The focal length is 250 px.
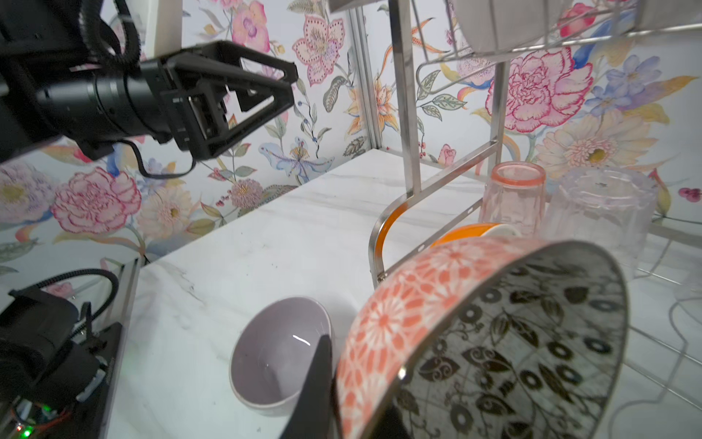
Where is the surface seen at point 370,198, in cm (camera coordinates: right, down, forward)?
(6.9, -2.0, 58.0)

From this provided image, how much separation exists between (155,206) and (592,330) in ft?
2.474

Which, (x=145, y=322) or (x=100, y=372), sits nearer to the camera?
(x=100, y=372)

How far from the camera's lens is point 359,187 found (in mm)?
633

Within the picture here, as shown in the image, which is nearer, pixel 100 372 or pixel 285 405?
pixel 285 405

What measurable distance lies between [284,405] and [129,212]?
597 mm

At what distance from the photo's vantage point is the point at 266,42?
60.8 cm

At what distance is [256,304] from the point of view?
40.5 centimetres

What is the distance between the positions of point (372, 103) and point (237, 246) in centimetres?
56.6

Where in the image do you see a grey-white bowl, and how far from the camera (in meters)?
(277, 349), 0.316 meters

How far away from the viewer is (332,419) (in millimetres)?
61

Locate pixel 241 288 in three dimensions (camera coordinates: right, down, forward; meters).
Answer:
(-0.182, 0.136, 0.445)

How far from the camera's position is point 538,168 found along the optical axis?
29.4 cm

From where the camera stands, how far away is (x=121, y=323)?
440mm

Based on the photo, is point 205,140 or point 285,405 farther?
point 285,405

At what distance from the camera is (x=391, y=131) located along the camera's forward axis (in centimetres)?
78.5

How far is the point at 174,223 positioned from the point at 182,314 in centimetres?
29.7

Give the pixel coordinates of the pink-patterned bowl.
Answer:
(437, 304)

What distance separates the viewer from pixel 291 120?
70.5 cm
